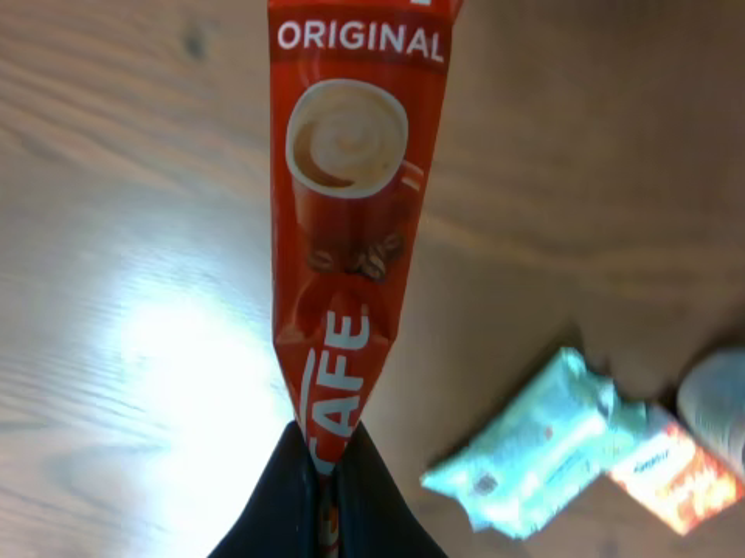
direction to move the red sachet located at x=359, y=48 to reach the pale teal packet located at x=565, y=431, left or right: right
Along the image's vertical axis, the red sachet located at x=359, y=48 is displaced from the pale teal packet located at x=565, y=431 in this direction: up.
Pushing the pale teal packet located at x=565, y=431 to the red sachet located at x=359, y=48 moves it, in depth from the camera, closer
